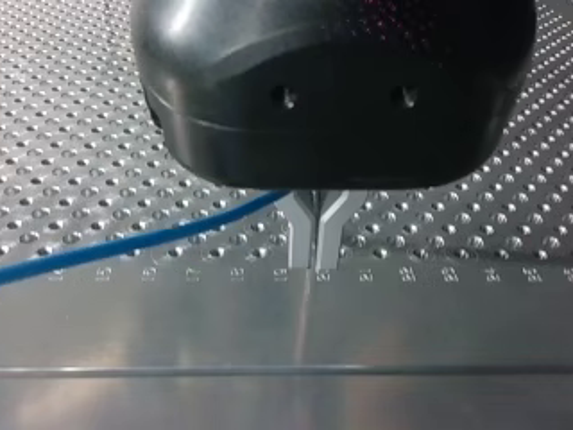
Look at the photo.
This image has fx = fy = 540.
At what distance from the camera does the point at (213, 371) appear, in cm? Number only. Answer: 20.4
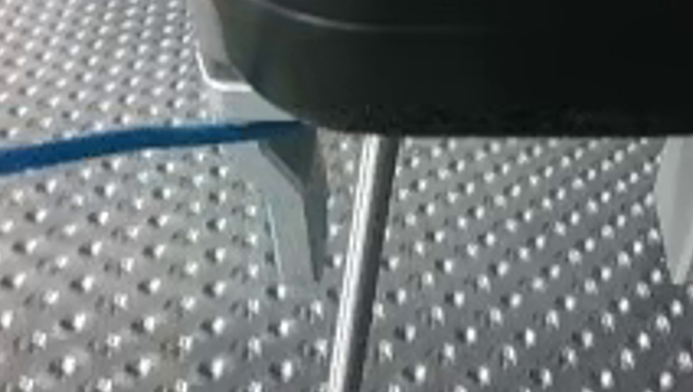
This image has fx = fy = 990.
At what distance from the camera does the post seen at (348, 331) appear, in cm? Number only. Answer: 22.0
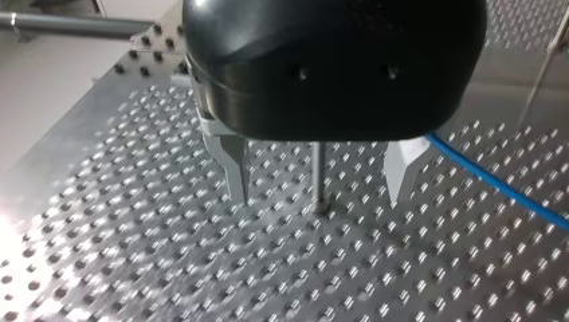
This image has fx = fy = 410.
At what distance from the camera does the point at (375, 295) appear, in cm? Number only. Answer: 24.1
